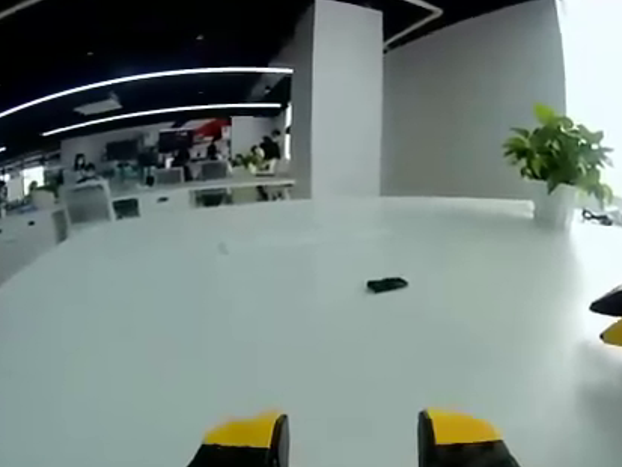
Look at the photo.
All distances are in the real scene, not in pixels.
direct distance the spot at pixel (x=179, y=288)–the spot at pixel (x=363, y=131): 254.8 centimetres
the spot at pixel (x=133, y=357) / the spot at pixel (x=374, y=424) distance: 18.4 centimetres
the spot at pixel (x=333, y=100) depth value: 249.5 centimetres
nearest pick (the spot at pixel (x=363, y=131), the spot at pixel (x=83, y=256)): the spot at pixel (x=83, y=256)
